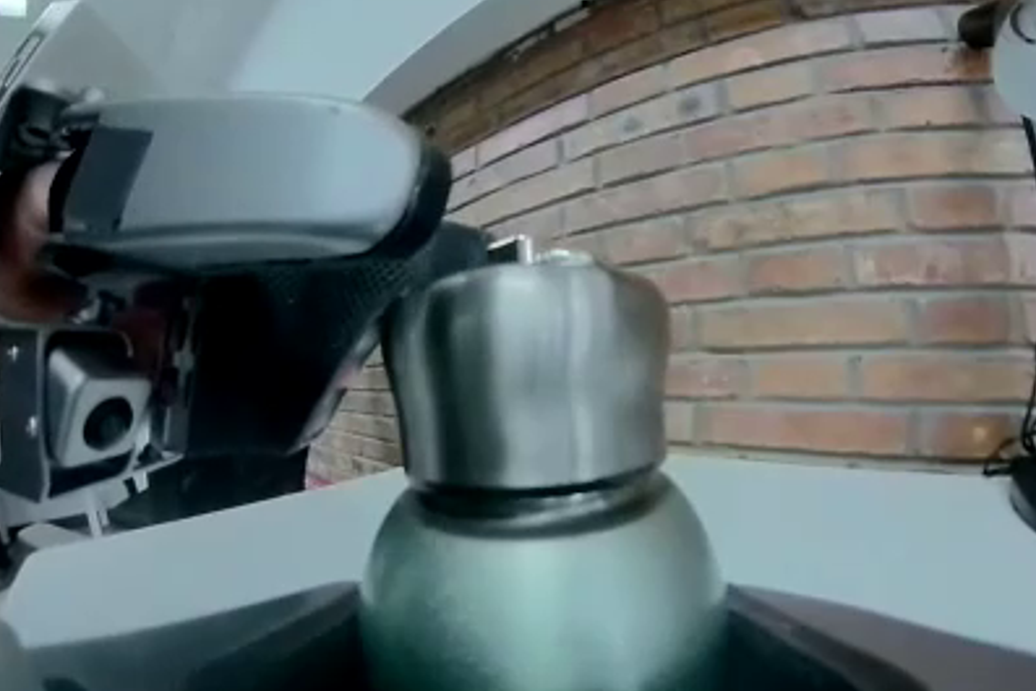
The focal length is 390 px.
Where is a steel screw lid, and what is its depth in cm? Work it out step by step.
Position in the image: (531, 366)
Edge pixels: (527, 259), (527, 494)
Size in pixels = 494 - 259 = 235 px
Actual size ≈ 3.2 cm
Depth = focal length · actual size / size in pixels = 390 · 3.2 / 235 = 5.3 cm
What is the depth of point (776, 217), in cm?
39.4
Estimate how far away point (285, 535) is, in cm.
27.9
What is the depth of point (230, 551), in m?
0.244
